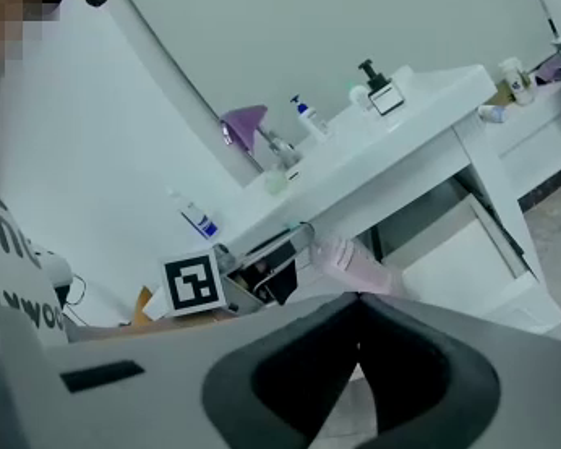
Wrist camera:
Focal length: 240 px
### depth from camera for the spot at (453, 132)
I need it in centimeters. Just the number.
30.3

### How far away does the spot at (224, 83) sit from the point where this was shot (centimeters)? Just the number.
97.5

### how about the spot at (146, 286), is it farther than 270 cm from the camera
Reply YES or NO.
NO.

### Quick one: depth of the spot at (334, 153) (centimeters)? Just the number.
60.4

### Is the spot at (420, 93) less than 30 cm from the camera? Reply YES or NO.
NO.

